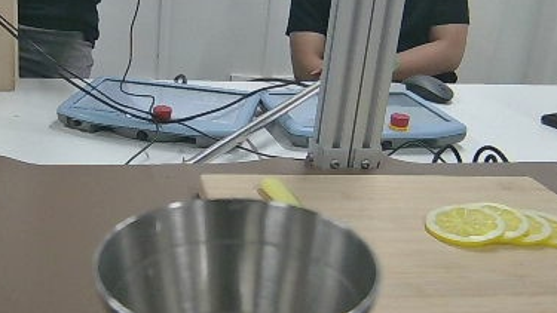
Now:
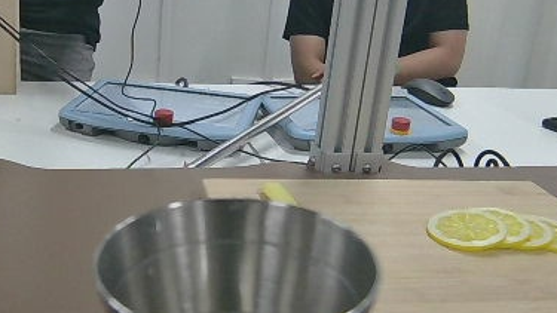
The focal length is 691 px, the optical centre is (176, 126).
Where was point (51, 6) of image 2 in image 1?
[50, 3]
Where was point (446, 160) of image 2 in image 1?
[444, 156]
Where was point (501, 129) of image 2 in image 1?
[500, 125]
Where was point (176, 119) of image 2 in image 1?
[174, 115]
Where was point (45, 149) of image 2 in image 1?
[43, 145]
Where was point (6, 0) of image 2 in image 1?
out of view
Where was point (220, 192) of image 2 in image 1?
[219, 190]
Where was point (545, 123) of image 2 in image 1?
[544, 120]
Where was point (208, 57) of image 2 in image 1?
[207, 54]
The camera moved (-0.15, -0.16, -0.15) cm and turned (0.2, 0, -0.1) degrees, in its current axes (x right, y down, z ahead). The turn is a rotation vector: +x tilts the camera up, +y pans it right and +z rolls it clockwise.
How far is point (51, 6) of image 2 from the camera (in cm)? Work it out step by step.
Match in image 1: (50, 3)
Lens distortion: small
Without the rotation = (50, 3) rotated by (-0.2, 0, 0.1) degrees = (50, 5)
Disparity in x = 50 - 51 = -1 px, too small to triangulate
Depth ≈ 155.5 cm
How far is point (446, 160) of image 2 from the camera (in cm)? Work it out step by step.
Match in image 1: (444, 156)
Lens distortion: small
Without the rotation = (444, 156) rotated by (-0.2, 0, 0.1) degrees = (444, 159)
Disparity in x = 444 - 446 = -2 px, too small to triangulate
Depth ≈ 105.9 cm
